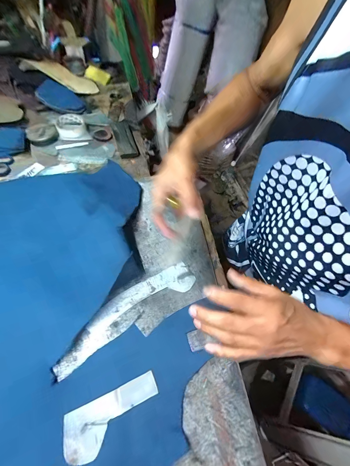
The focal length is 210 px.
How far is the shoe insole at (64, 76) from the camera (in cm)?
77.4
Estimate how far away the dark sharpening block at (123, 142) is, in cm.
65.0
